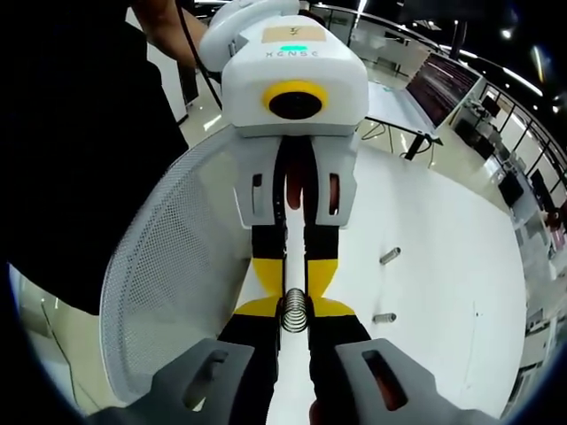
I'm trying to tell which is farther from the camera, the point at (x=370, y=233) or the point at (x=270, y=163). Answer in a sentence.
From the camera's viewpoint, the farther of the point at (x=370, y=233) and the point at (x=270, y=163) is the point at (x=370, y=233).
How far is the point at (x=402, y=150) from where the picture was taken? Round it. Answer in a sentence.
The camera sees the point at (x=402, y=150) at a depth of 1.89 metres.
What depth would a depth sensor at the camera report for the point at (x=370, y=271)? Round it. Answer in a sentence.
The distance from the camera to the point at (x=370, y=271) is 0.32 metres.
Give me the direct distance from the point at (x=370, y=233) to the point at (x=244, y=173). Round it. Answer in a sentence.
The distance of the point at (x=370, y=233) from the point at (x=244, y=173) is about 0.32 metres.
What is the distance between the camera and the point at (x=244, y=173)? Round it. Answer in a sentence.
The point at (x=244, y=173) lies at roughly 0.12 metres from the camera.
